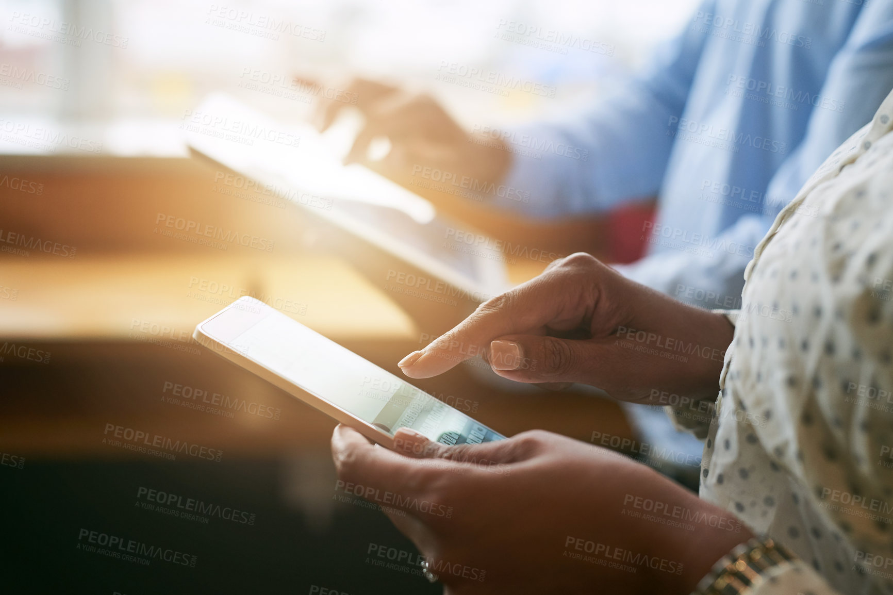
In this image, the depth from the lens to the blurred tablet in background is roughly 42.2 centimetres.
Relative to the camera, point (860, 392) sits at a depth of 18.4 centimetres.
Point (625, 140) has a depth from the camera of 53.6 centimetres.
